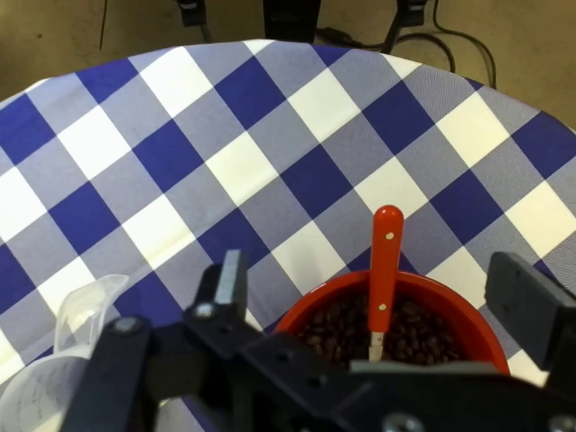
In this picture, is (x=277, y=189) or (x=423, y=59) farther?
(x=423, y=59)

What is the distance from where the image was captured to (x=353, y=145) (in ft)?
1.133

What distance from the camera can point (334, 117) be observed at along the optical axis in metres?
0.346

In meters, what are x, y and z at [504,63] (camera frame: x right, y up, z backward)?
(0.539, 0.379, -1.106)

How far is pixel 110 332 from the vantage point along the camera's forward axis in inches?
4.07

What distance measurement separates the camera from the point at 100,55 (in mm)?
1103

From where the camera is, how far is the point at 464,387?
9.2 centimetres

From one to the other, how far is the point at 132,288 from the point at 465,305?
0.242m

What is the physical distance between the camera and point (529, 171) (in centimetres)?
34.5

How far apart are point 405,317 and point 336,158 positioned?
130 millimetres

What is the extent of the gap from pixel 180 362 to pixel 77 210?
0.274 metres

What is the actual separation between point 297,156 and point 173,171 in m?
0.098

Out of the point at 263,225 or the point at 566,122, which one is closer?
the point at 263,225

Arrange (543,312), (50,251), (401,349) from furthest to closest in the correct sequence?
(50,251), (401,349), (543,312)

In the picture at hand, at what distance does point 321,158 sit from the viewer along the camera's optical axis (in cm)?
34.5

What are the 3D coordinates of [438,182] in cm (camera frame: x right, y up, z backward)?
(11.7, 2.6, -34.5)

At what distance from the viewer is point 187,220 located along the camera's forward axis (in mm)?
343

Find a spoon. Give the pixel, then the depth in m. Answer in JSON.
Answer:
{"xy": [385, 269], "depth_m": 0.273}
